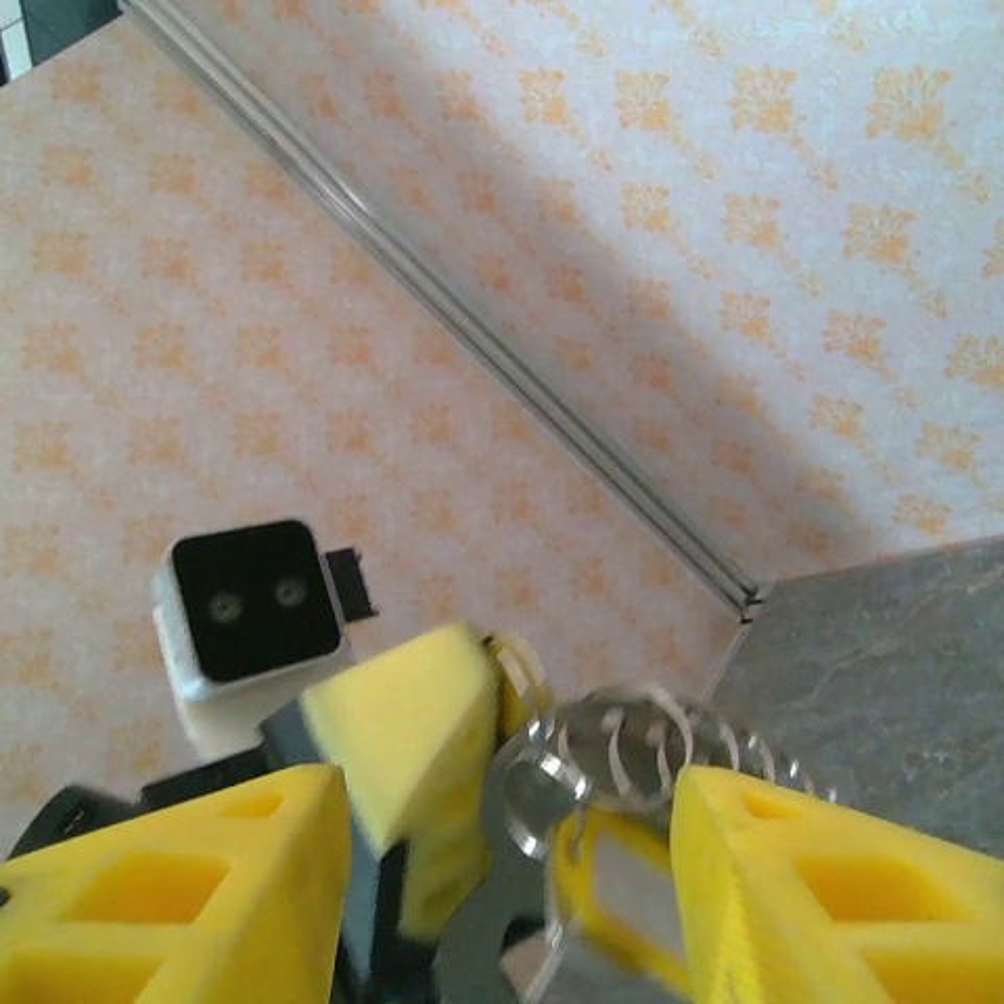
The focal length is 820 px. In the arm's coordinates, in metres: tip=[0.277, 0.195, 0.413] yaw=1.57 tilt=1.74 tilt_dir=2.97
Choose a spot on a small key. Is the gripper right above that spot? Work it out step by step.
Small key: pixel (611, 902)
Going straight down, the gripper lands: below the image
Offset right in the image ≈ -0.020 m
Offset up in the image ≈ 0.041 m
Image right, in the arm's axes = (cos(yaw), sin(yaw)) = (cos(1.57), sin(1.57)) = (0.001, 1.000)
Image up, in the arm's axes = (-sin(yaw), cos(yaw)) = (-1.000, 0.001)
Move = offset right × image right + offset up × image up = -0.020 × (0.001, 1.000) + 0.041 × (-1.000, 0.001) = (-0.041, -0.020) m
Goal = tip + move = (0.277, 0.195) + (-0.041, -0.020) = (0.236, 0.175) m
Distance to move = √((-0.041)² + (-0.020)²) = 0.046 m
Lined up (within 0.02 m)? 0.046 ≥ 0.02, so no
